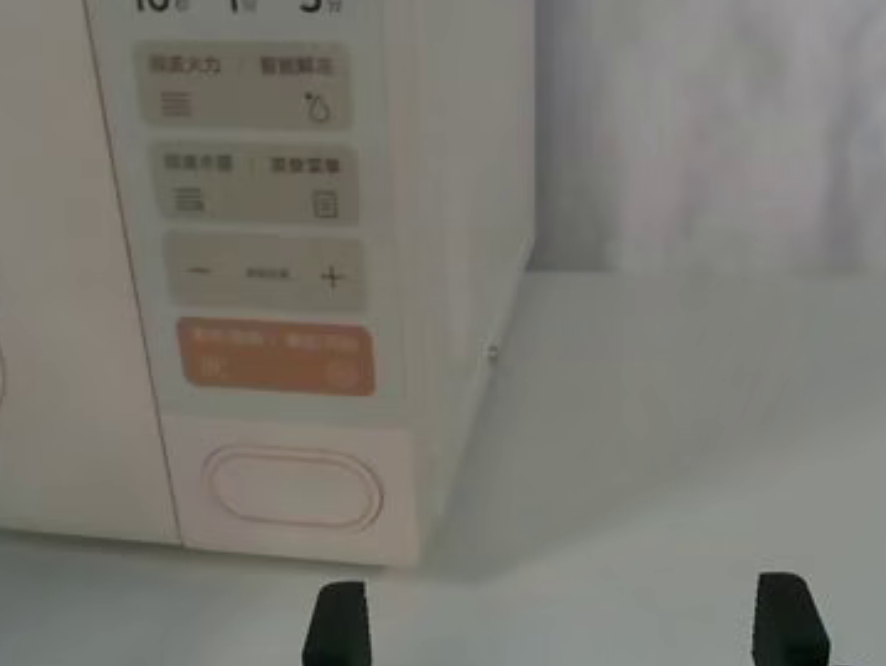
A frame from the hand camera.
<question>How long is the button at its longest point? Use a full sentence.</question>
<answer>Along its longest axis, the button measures 5.6cm.</answer>
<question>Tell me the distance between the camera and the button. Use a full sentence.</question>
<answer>From the viewpoint of this photo, the button is 30.0cm away.</answer>
